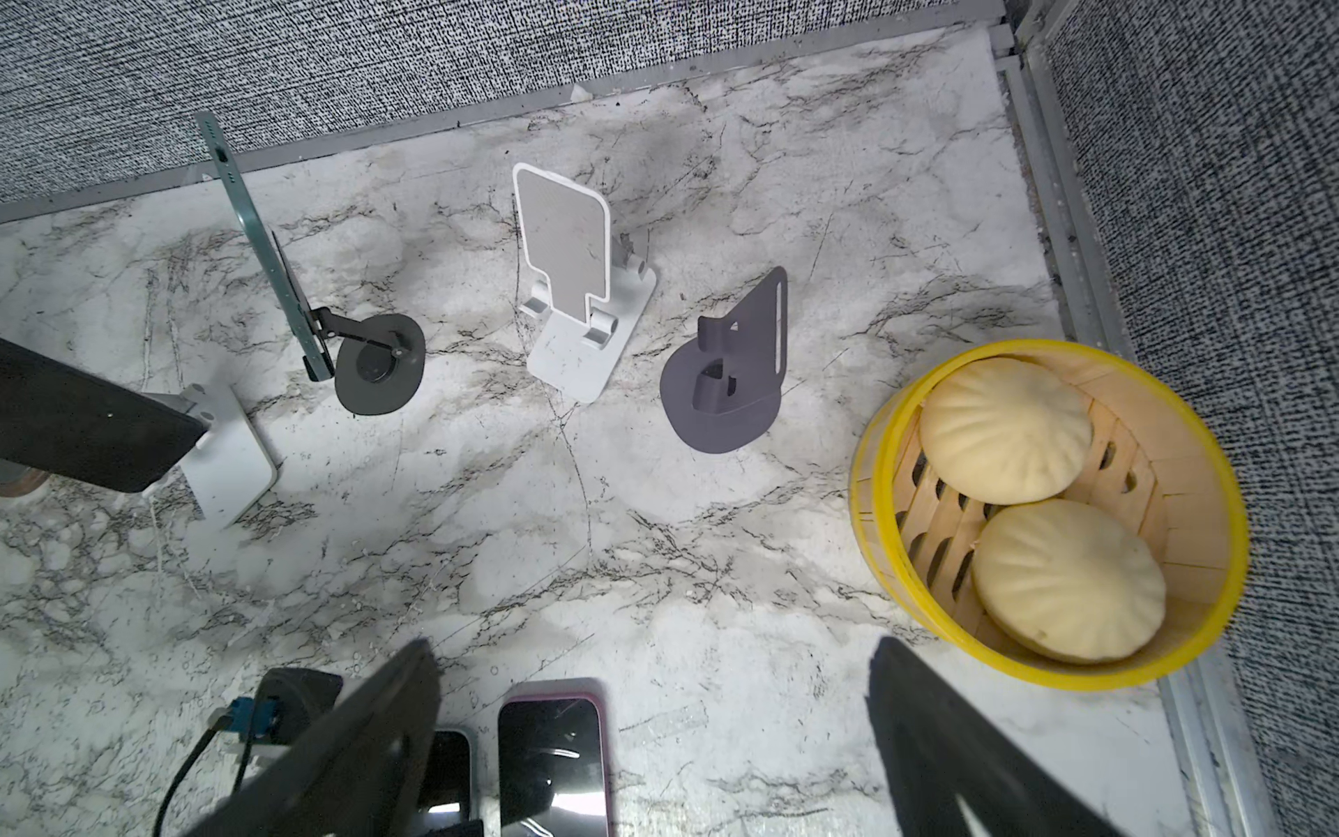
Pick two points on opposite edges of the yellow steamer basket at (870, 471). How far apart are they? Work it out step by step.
True size ≈ 16.1 cm
Opposite edges: (970, 655), (1141, 369)
Apparent size = sqrt((1141 - 970)^2 + (655 - 369)^2) = 333 px
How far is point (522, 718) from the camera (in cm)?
30.4
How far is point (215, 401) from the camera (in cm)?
40.4
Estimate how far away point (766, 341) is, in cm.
22.5
